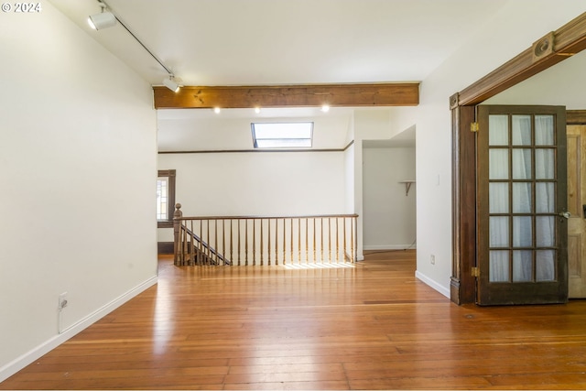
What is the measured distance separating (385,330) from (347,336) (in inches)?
13.6

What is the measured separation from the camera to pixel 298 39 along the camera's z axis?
2.49 m

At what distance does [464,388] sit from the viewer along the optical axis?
155 cm

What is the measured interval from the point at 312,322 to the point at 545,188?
8.72 feet

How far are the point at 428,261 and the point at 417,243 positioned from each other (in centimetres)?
33

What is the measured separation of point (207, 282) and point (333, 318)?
6.23ft

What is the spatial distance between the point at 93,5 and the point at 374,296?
3.67 m

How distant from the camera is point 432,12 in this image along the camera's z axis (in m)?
2.15

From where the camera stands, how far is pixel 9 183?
1720 millimetres

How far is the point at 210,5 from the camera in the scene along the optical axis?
204 cm

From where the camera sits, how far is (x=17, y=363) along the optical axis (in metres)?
1.75

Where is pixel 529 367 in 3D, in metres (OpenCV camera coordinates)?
(1.53, 1.11, 1.74)

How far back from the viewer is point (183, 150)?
6.10 m

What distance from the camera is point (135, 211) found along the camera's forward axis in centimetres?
311

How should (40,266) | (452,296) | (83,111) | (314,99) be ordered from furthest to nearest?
(314,99) → (452,296) → (83,111) → (40,266)

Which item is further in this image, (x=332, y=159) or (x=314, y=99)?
(x=332, y=159)

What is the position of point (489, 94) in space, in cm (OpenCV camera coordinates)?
(175, -90, 240)

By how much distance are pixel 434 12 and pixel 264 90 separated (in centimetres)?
204

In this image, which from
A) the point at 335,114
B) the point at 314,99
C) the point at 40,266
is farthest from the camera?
the point at 335,114

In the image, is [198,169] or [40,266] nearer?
[40,266]

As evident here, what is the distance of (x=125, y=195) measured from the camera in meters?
2.93

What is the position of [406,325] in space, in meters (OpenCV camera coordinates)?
(0.97, 1.12, 2.32)

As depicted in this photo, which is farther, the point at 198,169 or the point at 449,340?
the point at 198,169
